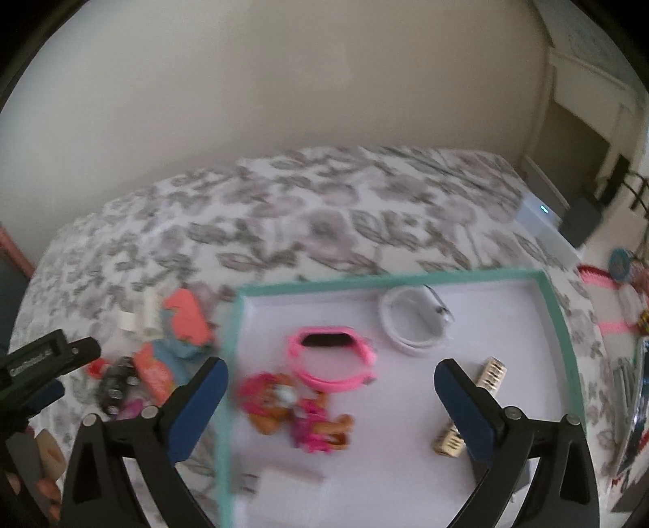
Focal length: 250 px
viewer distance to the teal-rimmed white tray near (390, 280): 19.6 cm.
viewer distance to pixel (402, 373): 17.9 cm.
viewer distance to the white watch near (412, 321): 20.0 cm.
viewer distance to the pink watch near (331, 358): 19.0 cm.
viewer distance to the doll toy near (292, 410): 14.3 cm.
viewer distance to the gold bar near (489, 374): 14.9 cm.
